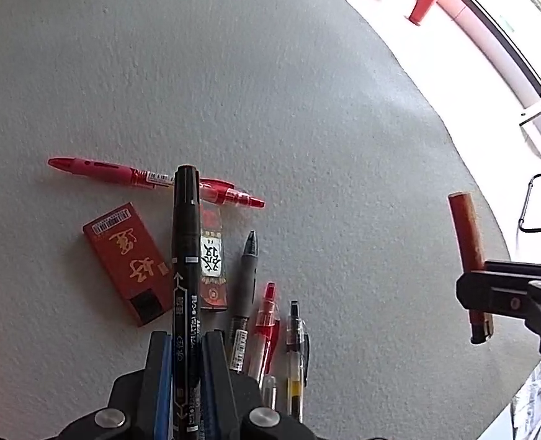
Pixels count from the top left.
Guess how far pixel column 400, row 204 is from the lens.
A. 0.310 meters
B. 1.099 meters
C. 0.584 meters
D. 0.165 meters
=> A. 0.310 meters
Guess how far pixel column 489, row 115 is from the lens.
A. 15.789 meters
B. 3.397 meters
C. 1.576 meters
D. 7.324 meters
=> C. 1.576 meters
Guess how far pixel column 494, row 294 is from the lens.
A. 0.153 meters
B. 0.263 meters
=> A. 0.153 meters
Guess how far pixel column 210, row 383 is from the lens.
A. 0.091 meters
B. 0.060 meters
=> A. 0.091 meters
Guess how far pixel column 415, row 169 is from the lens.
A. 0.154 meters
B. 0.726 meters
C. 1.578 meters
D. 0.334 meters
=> D. 0.334 meters
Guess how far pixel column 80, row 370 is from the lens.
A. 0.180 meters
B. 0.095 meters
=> A. 0.180 meters
